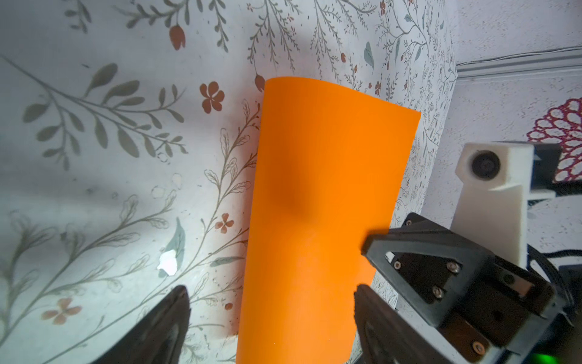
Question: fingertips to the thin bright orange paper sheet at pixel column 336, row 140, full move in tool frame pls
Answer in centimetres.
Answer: Right: 3.8 centimetres, up: 5.3 centimetres, forward: 5.4 centimetres

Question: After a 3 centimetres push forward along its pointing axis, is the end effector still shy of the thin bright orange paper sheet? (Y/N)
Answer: Y

